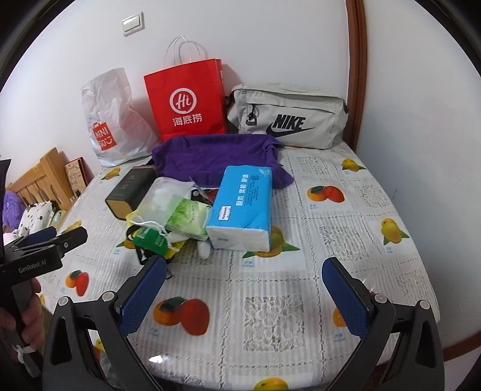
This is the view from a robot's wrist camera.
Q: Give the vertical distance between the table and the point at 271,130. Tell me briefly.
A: Its height is 0.052 m.
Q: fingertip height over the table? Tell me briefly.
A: I'd estimate 0.132 m.
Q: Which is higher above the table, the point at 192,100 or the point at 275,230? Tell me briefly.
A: The point at 192,100 is higher.
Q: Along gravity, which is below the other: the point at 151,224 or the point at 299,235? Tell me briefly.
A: The point at 299,235 is lower.
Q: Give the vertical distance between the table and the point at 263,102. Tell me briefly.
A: Its height is 0.133 m.
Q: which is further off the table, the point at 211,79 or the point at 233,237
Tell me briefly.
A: It's the point at 211,79.
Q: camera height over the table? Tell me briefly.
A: The camera is at 0.247 m.
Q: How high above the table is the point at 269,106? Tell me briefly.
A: It's 0.123 m up.
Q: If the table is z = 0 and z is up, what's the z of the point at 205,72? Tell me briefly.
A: Its height is 0.239 m.
